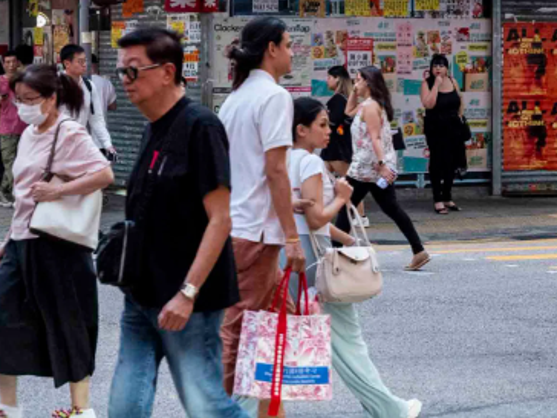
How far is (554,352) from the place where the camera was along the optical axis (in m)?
10.7

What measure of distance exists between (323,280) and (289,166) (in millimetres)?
531

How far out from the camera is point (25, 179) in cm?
809

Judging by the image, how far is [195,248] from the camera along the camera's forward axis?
6073 mm

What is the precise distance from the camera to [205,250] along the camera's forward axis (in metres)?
5.91

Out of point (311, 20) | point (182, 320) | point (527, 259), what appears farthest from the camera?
point (311, 20)

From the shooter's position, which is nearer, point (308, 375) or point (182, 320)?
point (182, 320)

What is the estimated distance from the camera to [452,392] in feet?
30.6

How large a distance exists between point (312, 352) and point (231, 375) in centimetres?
42

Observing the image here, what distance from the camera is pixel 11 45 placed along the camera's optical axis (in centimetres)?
2435

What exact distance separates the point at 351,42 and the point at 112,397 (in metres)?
15.2

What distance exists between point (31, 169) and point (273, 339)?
166 cm

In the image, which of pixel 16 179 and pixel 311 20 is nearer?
pixel 16 179

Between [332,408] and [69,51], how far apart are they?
6.30m

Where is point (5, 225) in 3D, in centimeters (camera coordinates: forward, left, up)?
(1881, 290, -18)

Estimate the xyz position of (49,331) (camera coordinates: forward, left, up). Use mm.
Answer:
(7938, 1026, -549)

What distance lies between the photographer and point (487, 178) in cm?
2197

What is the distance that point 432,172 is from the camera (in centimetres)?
2009

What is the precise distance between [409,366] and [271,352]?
3151 millimetres

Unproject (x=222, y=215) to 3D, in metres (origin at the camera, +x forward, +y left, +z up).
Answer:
(5.96, 0.19, -0.02)

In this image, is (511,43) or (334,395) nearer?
(334,395)

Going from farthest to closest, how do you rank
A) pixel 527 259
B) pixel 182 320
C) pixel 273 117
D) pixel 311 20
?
pixel 311 20, pixel 527 259, pixel 273 117, pixel 182 320

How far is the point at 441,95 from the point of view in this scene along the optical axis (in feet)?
65.1
